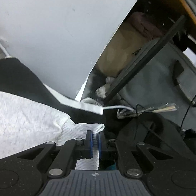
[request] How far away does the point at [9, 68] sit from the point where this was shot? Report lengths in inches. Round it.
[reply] 7 in
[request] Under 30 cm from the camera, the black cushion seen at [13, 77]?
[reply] yes
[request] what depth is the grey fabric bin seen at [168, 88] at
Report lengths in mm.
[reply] 376 mm
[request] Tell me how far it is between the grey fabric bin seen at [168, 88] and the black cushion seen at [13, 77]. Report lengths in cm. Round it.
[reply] 41 cm
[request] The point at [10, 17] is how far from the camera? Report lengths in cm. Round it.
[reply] 16 cm
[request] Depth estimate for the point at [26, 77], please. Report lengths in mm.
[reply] 199 mm
